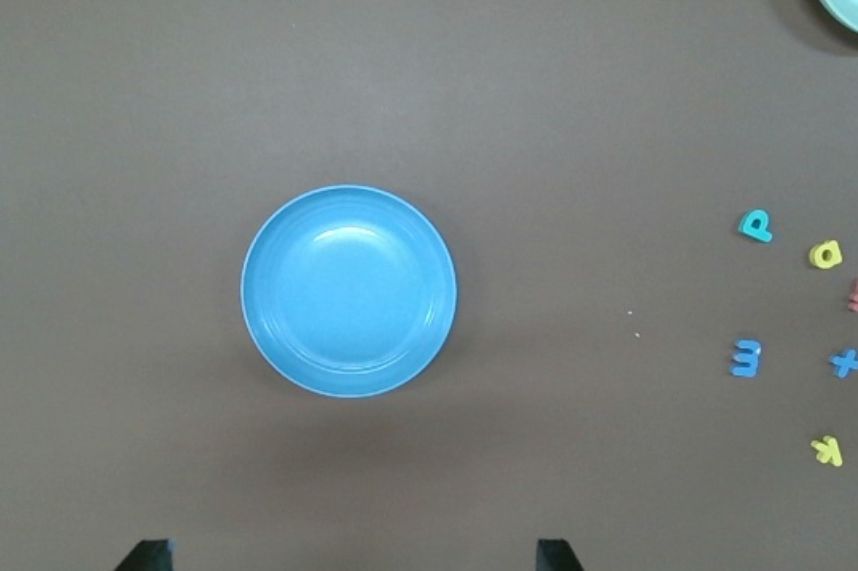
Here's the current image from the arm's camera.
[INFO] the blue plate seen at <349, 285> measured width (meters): 0.197
